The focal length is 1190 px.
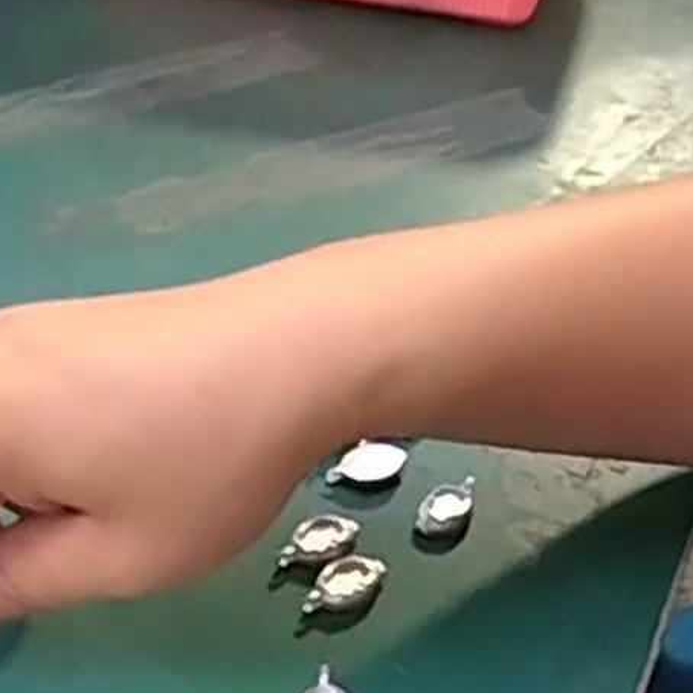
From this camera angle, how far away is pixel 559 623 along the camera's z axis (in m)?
0.30

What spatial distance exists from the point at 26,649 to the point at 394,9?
0.42 m

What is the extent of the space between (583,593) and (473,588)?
0.096ft

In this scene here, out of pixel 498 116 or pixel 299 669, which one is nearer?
pixel 299 669

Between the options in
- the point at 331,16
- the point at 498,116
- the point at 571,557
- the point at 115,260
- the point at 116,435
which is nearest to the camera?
the point at 116,435

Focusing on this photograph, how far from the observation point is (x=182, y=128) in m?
0.51

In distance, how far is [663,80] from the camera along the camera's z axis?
1.857 ft

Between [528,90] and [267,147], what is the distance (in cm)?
13.5

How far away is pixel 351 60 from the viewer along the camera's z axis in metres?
0.57

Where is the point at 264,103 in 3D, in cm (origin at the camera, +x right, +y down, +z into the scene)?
(-3.6, -10.9, 53.2)

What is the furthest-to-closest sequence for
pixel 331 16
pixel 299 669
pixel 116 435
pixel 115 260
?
pixel 331 16
pixel 115 260
pixel 299 669
pixel 116 435

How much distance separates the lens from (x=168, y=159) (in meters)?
0.49

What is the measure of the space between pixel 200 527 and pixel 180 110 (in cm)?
31.7

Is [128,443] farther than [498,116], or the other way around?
[498,116]

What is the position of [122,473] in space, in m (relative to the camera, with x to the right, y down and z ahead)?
(-0.043, 0.025, 0.239)

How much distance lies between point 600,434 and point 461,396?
0.05 m

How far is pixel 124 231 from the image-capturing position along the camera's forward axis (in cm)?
44.6

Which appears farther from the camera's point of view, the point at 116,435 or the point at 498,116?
the point at 498,116

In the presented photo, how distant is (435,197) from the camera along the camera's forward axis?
474 millimetres

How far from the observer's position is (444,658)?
296mm

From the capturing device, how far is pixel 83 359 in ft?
0.80

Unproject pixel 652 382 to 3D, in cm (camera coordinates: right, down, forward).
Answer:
(7.7, 0.9, 29.3)

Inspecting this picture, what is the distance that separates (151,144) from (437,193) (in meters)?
0.12
